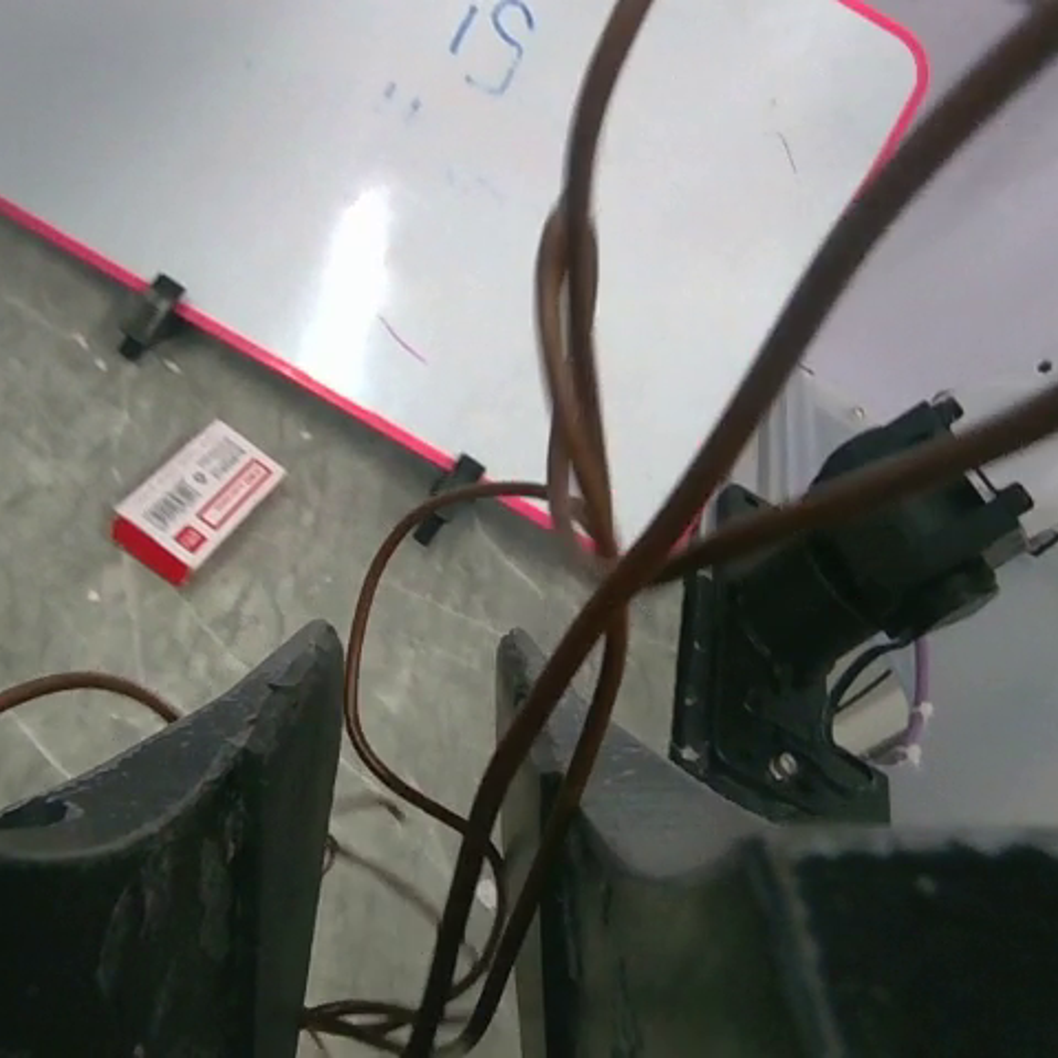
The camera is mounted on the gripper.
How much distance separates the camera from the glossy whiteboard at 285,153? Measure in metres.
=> 0.426 metres.
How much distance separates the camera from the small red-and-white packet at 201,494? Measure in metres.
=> 0.375 metres.
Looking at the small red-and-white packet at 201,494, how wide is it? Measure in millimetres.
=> 38 millimetres.
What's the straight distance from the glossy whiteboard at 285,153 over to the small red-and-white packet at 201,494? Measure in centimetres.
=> 16.5 centimetres.
